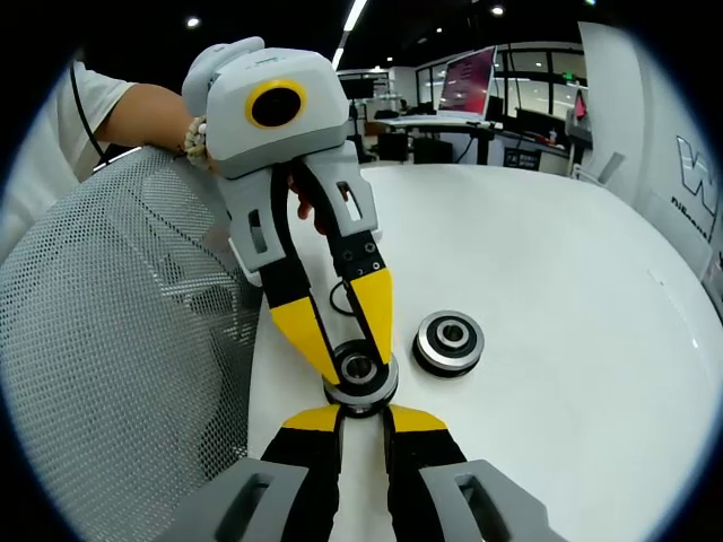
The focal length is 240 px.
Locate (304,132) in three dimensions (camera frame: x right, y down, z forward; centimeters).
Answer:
(-3.0, -7.7, 9.8)

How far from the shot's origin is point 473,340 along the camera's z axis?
0.130 m

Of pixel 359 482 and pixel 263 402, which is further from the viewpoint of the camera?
pixel 263 402

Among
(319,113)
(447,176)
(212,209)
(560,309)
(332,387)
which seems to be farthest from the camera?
(447,176)

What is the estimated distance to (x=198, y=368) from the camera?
142 mm

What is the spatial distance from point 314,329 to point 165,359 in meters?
0.119

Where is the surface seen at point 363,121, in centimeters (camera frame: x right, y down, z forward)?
(-2.1, -236.2, 279.8)

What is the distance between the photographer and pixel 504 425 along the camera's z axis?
105 millimetres

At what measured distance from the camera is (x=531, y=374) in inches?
4.89

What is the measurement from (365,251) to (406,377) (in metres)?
0.079

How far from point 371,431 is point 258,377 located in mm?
82

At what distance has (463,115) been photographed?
0.482 m

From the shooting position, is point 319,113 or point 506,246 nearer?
point 319,113

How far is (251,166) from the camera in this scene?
0.109 metres

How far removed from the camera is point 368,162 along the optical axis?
2.883 metres

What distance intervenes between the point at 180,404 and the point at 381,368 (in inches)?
5.51

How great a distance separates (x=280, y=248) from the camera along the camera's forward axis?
115mm
